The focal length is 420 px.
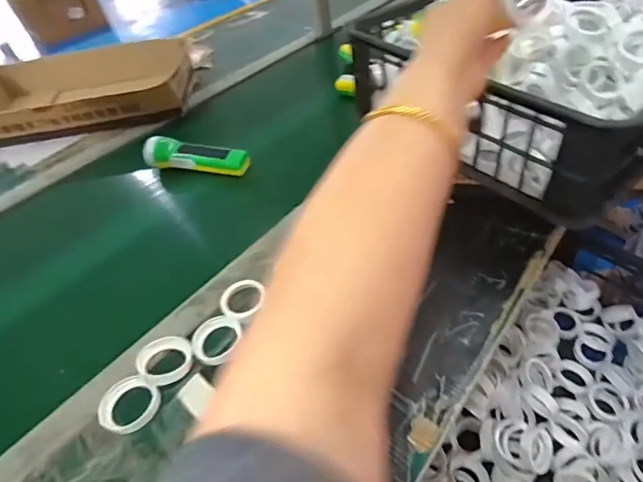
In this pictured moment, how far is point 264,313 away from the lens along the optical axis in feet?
0.579

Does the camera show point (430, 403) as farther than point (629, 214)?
No

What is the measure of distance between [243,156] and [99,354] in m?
0.391

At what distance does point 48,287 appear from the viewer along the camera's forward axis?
0.728m

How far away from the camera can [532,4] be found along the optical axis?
310 mm

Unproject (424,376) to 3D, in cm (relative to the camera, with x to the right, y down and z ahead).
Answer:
(11.1, 14.3, 45.1)

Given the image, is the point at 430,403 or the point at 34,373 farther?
the point at 34,373

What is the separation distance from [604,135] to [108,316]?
75.5 cm

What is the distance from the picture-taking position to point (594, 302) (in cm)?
69.9

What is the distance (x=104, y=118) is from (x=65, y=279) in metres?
0.311

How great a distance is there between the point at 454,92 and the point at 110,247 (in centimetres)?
68.6

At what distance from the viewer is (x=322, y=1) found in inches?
38.72

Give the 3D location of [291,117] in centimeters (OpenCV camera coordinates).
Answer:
(-6.8, -30.3, 101.4)

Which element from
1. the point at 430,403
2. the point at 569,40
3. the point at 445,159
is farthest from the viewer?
the point at 569,40

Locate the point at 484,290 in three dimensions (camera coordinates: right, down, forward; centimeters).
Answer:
(20.0, 6.0, 49.9)

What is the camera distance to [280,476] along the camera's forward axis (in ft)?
0.429

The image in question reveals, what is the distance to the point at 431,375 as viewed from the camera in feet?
1.476

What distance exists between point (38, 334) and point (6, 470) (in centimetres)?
28.3

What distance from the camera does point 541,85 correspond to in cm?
47.4

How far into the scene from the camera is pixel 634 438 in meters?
0.562

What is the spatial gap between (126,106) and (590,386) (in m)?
0.924

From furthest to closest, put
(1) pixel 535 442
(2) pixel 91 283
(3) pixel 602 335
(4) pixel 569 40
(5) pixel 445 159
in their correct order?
1. (2) pixel 91 283
2. (3) pixel 602 335
3. (1) pixel 535 442
4. (4) pixel 569 40
5. (5) pixel 445 159
